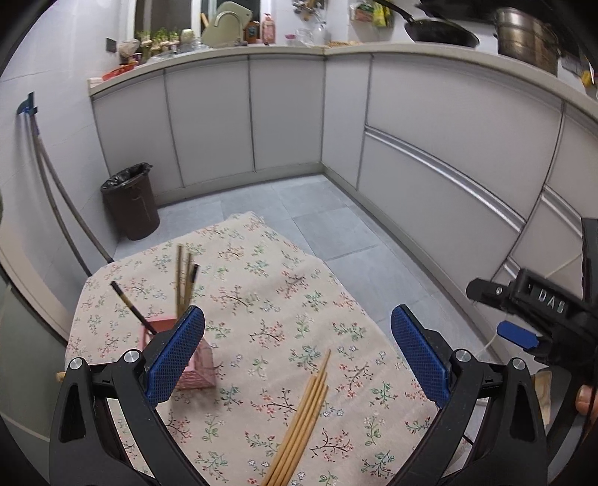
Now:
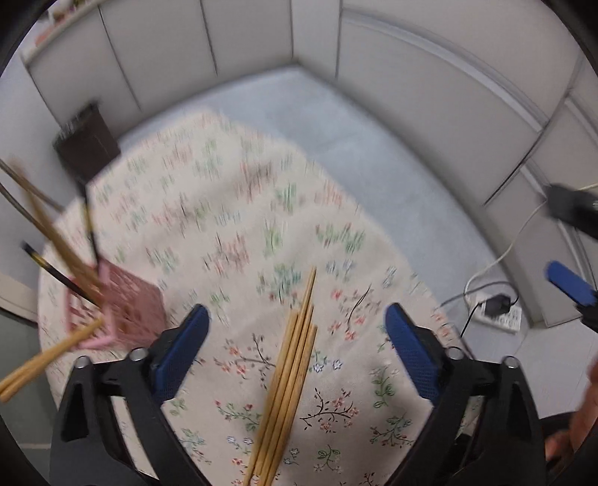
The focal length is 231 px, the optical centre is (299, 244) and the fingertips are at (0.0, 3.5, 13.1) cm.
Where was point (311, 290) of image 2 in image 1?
[326, 362]
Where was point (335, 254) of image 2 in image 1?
[344, 341]
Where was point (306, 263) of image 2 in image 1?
[324, 345]
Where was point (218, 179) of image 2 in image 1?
[264, 278]
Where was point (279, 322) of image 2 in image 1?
[302, 381]
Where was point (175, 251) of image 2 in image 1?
[227, 324]
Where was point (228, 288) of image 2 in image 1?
[267, 356]
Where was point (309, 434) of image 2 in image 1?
[315, 461]
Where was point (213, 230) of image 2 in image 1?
[259, 315]
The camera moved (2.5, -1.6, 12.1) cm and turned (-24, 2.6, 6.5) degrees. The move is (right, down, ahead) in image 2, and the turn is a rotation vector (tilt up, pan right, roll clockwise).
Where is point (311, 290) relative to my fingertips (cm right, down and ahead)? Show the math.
In image 1: (326, 362)
Lens distortion: too large to triangulate
Depth ≈ 23.2 cm
Right of the camera = (x - centre x) × depth / focal length = (311 - 299) × 23.2 / 231 = 1.2 cm
Down from the camera = (y - centre y) × depth / focal length = (290 - 244) × 23.2 / 231 = 4.6 cm
Offset = (right, down, depth) - fingertips = (1.2, 4.6, 23.2) - (0.0, 3.5, 13.1) = (1.2, 1.1, 10.1) cm
Would the fingertips close on that exact spot? no
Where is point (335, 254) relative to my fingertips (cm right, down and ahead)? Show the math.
In image 1: (344, 341)
Lens distortion: too large to triangulate
Depth ≈ 24.6 cm
Right of the camera = (x - centre x) × depth / focal length = (335 - 299) × 24.6 / 231 = 3.8 cm
Down from the camera = (y - centre y) × depth / focal length = (254 - 244) × 24.6 / 231 = 1.1 cm
Offset = (right, down, depth) - fingertips = (3.8, 1.1, 24.6) - (0.0, 3.5, 13.1) = (3.8, -2.4, 11.5) cm
Would the fingertips close on that exact spot? no
